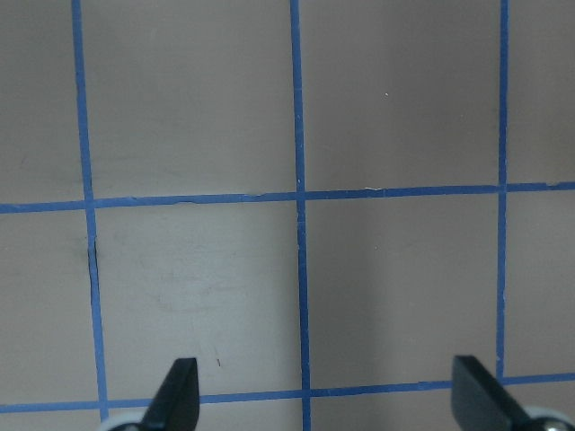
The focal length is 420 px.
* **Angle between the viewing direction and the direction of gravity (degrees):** 5
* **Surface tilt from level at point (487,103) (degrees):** 0
